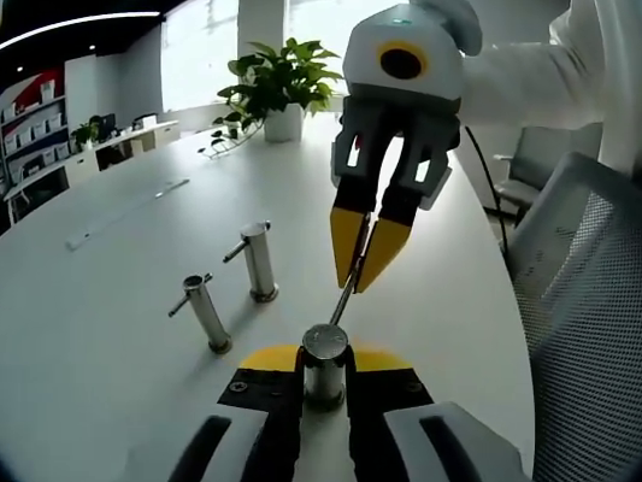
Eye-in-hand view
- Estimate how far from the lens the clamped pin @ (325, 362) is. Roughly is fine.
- 0.10 m.
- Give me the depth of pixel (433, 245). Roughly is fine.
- 0.28 m.
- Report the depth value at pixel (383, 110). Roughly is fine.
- 0.15 m.
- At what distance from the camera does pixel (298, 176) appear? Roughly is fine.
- 0.48 m.
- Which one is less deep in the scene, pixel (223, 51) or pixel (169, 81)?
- Pixel (223, 51).
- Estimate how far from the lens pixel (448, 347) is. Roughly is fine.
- 0.16 m.
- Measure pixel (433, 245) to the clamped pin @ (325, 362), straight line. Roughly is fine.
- 0.23 m.
